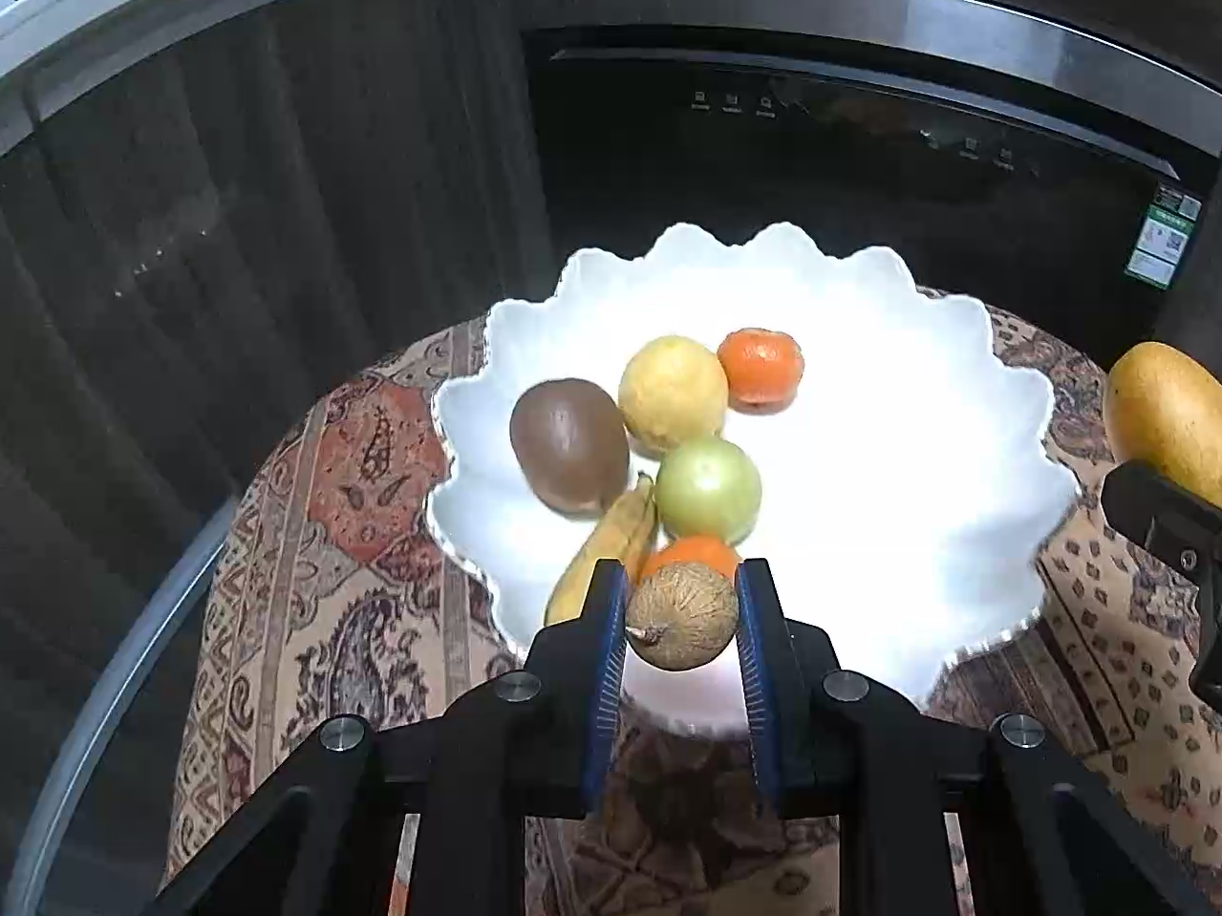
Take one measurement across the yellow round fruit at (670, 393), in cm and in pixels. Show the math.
Physical span ≈ 5.2 cm
Endpoints: (622, 412), (725, 372)
Span in pixels = √((725 − 622)² + (412 − 372)²) = 110 px
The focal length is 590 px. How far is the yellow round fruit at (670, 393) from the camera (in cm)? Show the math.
Distance from the camera = focal length × physical span / span in pixels = 590 × 5.2 / 110 = 27.9 cm
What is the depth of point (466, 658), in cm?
23.5
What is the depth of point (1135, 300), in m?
0.372
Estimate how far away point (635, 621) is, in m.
0.107
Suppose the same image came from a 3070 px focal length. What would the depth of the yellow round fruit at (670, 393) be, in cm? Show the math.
Distance from the camera = focal length × physical span / span in pixels = 3070 × 5.2 / 110 = 145.1 cm
